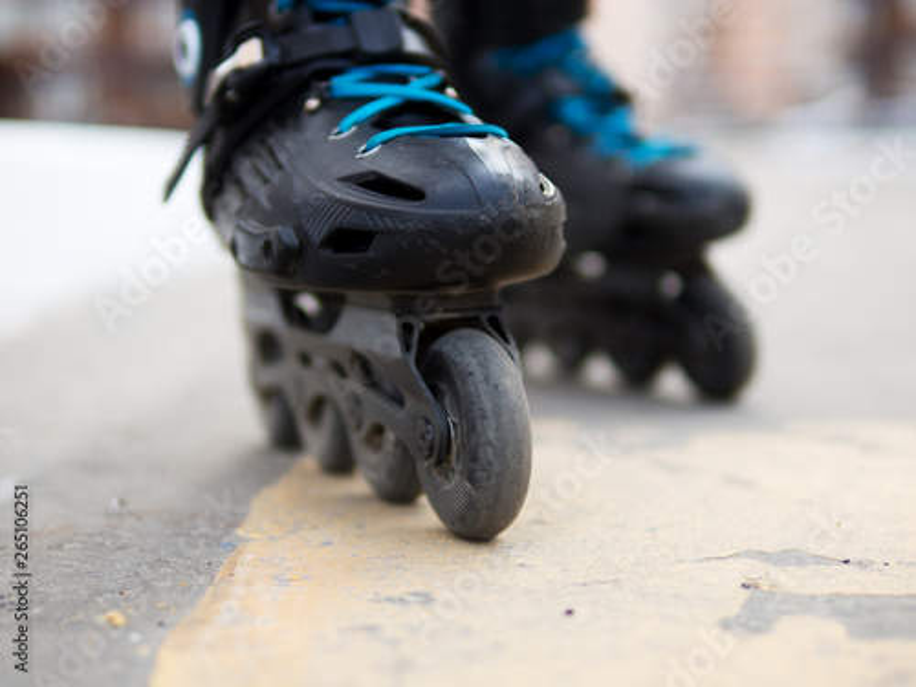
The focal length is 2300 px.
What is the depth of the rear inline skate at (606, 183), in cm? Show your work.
Opposite edges: (574, 30), (644, 386)
Real size ≈ 17.8 cm
Size in pixels = √((644 - 574)² + (386 - 30)²) = 363 px
Distance from the camera = focal length · real size / size in pixels = 2300 · 17.8 / 363 = 112.8 cm
